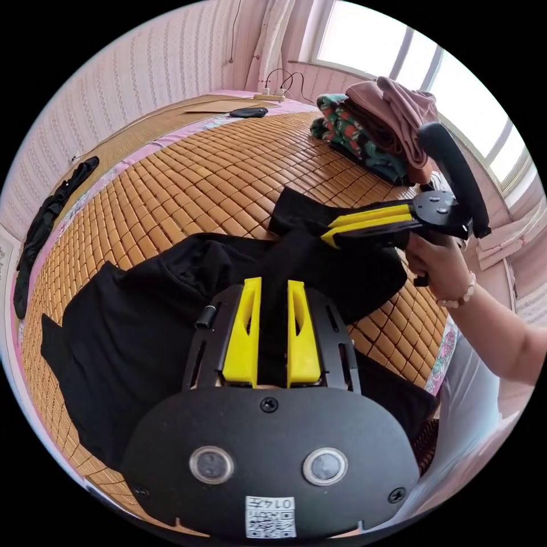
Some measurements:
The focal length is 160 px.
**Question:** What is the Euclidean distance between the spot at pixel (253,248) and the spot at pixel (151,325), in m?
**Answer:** About 0.165 metres

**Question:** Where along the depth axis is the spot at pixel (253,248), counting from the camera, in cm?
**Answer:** About 20.9 centimetres

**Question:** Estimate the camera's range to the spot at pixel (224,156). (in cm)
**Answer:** About 28.4 centimetres

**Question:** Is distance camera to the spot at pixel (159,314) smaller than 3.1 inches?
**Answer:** No

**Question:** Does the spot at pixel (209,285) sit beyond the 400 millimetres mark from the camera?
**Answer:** No

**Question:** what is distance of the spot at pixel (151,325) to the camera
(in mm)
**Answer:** About 156 millimetres

